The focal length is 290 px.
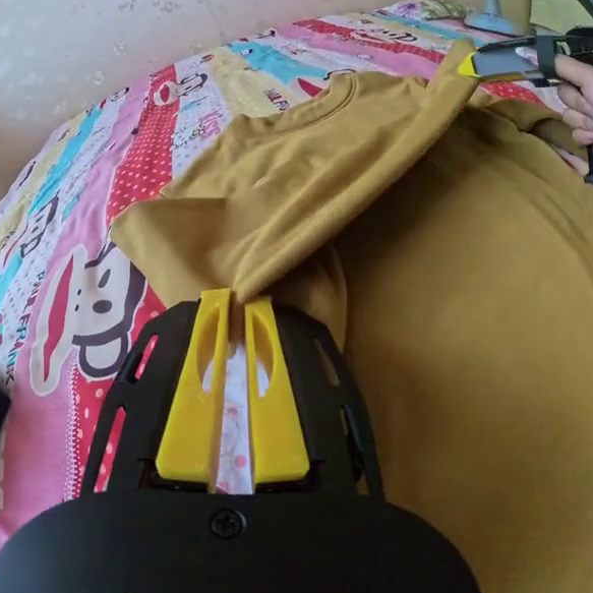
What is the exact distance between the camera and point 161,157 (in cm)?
42.7

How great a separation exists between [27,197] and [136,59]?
0.919 metres

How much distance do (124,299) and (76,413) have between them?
0.418 feet

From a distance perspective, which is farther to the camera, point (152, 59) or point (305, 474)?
point (152, 59)

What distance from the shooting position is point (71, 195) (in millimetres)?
460

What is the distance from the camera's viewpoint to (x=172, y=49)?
0.966 m

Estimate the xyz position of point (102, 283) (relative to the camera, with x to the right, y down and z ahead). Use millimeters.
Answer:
(-227, -17, 287)

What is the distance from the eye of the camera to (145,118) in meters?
0.618

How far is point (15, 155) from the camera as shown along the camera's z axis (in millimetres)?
951

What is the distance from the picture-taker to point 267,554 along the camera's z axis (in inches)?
1.58

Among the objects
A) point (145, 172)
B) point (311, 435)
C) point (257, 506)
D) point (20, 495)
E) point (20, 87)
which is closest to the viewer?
point (257, 506)

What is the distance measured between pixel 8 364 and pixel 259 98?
628 mm

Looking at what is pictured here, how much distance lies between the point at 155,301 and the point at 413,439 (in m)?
0.238

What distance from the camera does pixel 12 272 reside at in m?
0.371

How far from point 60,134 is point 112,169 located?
0.948 m

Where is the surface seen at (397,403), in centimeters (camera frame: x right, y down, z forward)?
(6.3, 6.4, 16.6)

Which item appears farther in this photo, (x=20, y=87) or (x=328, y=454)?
(x=20, y=87)

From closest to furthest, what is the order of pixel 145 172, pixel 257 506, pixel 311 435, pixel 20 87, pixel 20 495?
pixel 257 506, pixel 311 435, pixel 20 495, pixel 145 172, pixel 20 87

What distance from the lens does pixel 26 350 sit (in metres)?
0.252

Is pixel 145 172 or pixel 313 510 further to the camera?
pixel 145 172

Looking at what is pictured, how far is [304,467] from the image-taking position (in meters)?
0.064

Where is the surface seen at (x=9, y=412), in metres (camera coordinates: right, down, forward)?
(-0.332, 0.142, 0.208)
